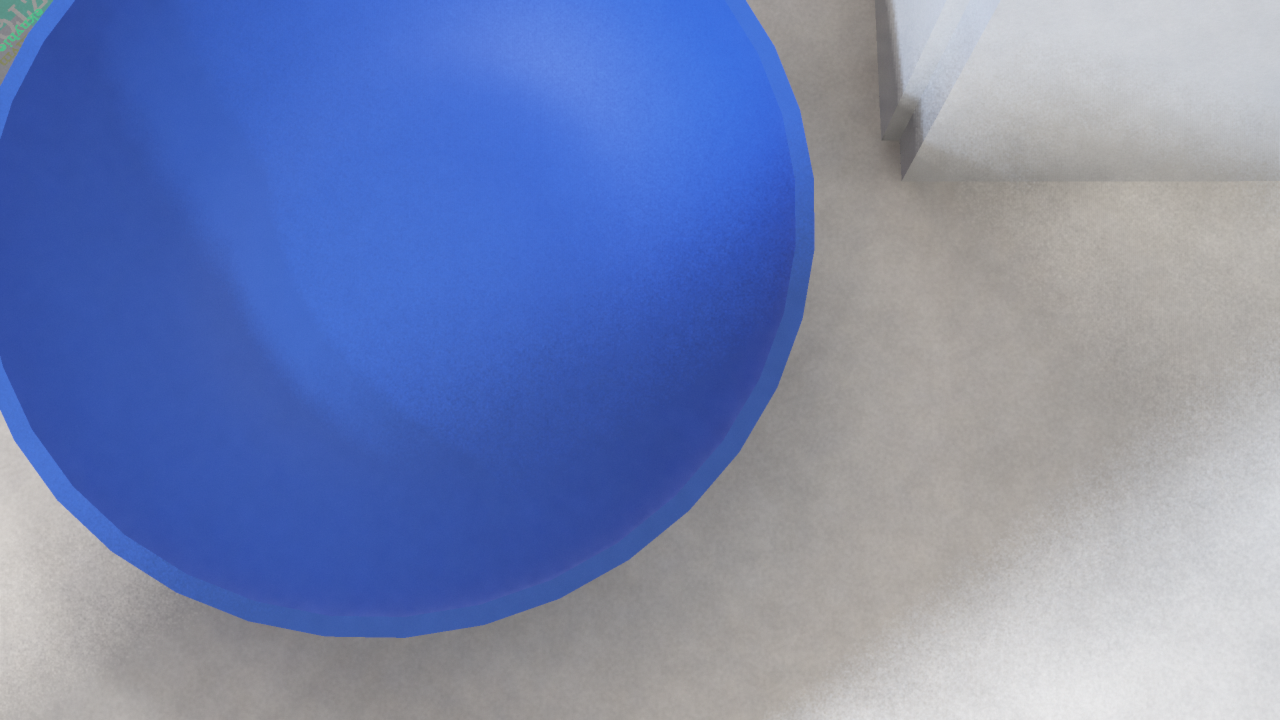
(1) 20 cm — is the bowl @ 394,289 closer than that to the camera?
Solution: No
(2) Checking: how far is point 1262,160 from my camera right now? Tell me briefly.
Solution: Somewhere near 24.5 cm.
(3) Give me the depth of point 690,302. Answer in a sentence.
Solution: That's 23.6 cm.
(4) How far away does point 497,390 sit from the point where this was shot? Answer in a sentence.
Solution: Point 497,390 sits about 24.2 cm away.
